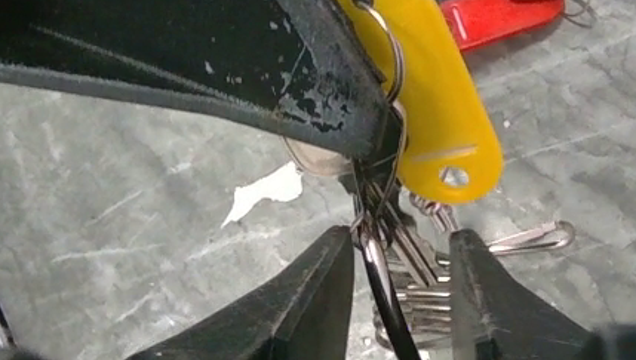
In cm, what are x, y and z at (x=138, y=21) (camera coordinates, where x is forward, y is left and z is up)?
(11.2, 2.9, 2.6)

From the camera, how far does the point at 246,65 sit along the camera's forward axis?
0.357 feet

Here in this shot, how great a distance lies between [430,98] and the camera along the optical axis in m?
0.108

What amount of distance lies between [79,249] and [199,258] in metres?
0.058

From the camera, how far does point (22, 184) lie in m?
0.301

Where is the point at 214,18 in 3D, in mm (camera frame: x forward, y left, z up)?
(106, 16, 26)

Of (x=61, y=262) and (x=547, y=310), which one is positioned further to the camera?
(x=61, y=262)

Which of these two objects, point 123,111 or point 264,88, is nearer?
point 264,88

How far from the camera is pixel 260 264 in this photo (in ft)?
0.788

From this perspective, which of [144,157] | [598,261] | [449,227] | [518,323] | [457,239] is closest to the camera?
[518,323]

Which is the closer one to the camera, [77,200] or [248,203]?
[248,203]

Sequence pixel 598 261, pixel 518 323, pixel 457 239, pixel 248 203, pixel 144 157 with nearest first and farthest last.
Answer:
pixel 518 323, pixel 457 239, pixel 598 261, pixel 248 203, pixel 144 157

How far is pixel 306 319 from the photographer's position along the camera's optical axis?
3.69 inches

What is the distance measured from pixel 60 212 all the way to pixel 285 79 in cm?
20.8

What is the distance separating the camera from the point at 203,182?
25.9 cm

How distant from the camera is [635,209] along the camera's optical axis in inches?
7.30

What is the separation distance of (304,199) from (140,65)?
0.127 metres

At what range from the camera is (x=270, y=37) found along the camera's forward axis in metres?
0.105

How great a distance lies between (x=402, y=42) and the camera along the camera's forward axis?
104 millimetres

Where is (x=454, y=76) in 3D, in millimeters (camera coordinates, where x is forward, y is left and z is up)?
(105, -23, 17)

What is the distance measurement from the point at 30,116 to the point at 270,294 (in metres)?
0.239

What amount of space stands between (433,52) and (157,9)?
4.5 centimetres
